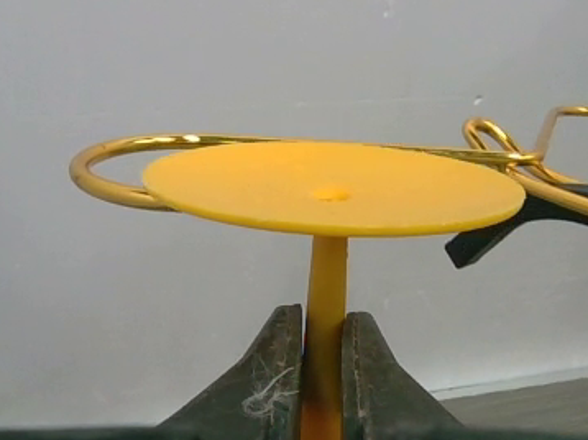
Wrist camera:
Estimate how far the spot at pixel <468, 394> lies from the spot at pixel <122, 403> in the physical scene. (Unit: cm) Roughly is fine. Tell me briefly. My estimate is 27 centimeters.
When you look at this picture and think about how far things are from the camera, which would you say is nearer, the spot at pixel <265, 215> or the spot at pixel <468, 394>? Tell me briefly. The spot at pixel <265, 215> is in front.
Measure how far the spot at pixel <342, 314> and the spot at pixel <20, 214> are from each other. (Unit: cm) Roughly is fine. Tell me briefly. The distance is about 33 centimeters.
